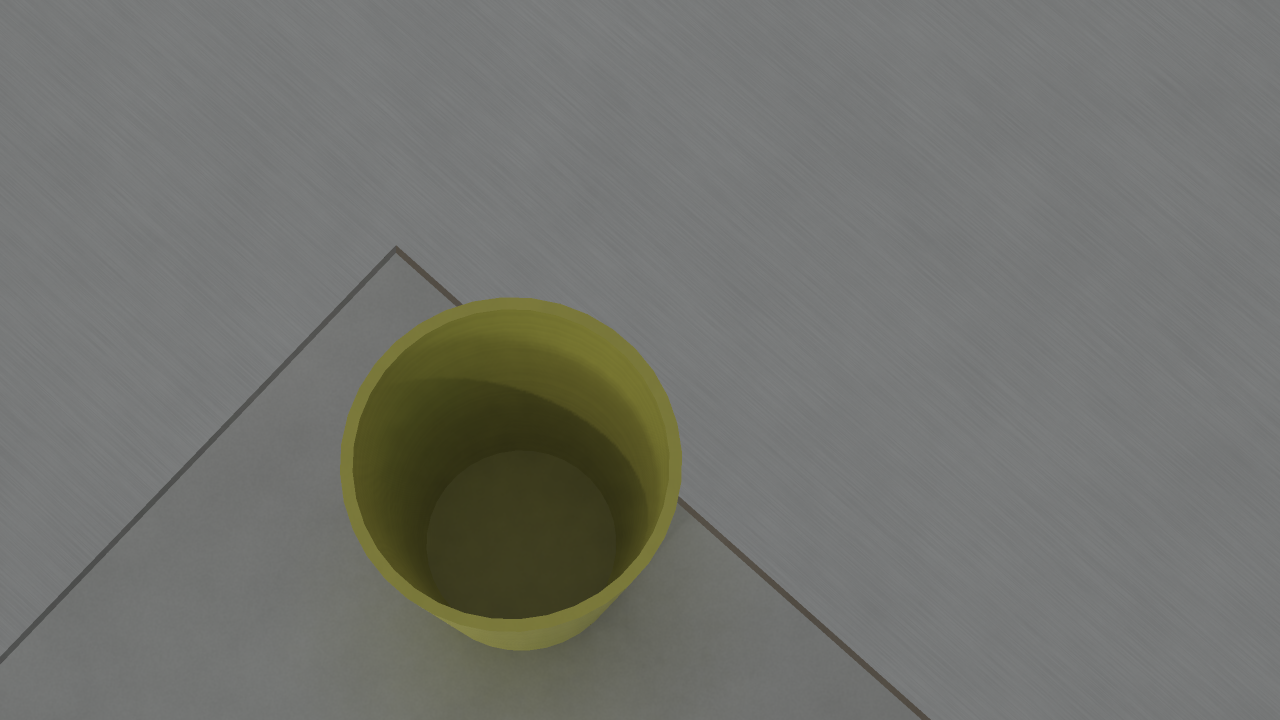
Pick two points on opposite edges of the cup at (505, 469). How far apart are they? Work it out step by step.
Actual size ≈ 8.1 cm
Edges: (398, 590), (623, 338)
Apparent size = √((623 − 398)² + (590 − 338)²) = 338 px
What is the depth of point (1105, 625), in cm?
175.1
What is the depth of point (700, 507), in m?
1.764
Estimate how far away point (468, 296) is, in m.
1.791
